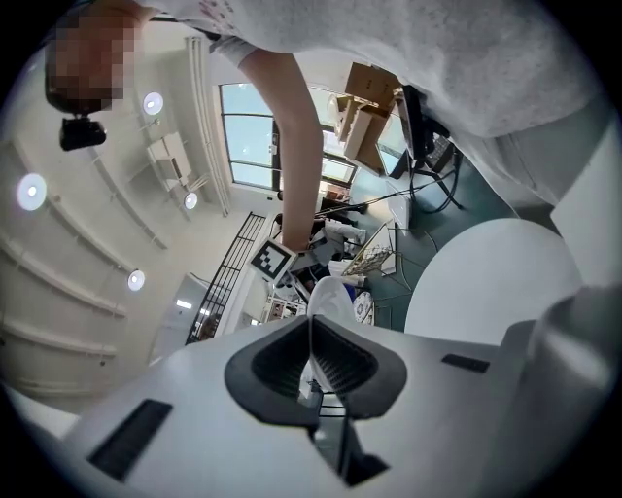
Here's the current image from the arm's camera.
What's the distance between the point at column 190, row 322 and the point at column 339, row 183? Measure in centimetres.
822.3 centimetres
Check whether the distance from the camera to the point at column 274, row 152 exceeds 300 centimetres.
yes
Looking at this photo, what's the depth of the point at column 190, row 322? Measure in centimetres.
492.8 centimetres
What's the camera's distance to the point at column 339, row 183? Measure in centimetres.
454.9 centimetres
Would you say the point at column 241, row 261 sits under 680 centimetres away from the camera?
yes
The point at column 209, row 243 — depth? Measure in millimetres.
5095 millimetres
